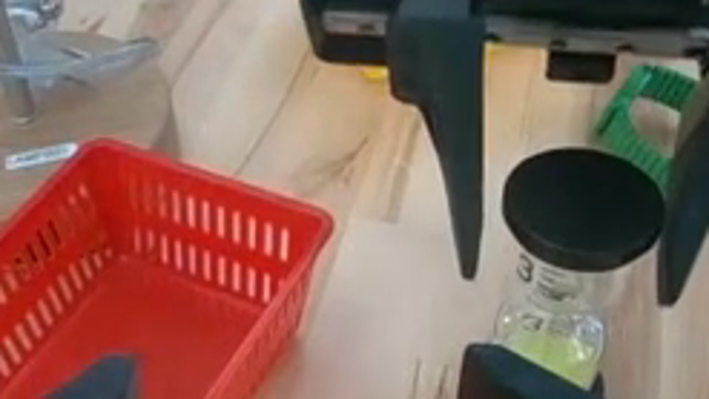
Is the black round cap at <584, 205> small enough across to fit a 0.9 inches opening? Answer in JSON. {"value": false}
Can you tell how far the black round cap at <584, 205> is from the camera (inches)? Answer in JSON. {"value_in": 10.7}
